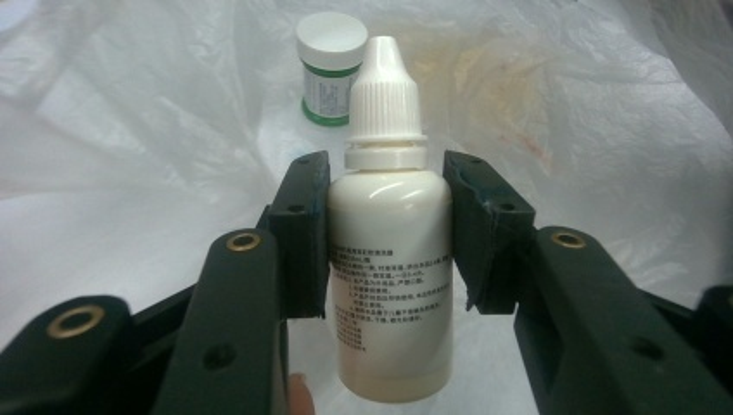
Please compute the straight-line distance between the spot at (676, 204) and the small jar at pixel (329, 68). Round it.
22 cm
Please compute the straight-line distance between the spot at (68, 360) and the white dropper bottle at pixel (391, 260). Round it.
5 cm
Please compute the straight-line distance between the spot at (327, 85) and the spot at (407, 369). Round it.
17 cm
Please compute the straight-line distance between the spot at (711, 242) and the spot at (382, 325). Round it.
23 cm
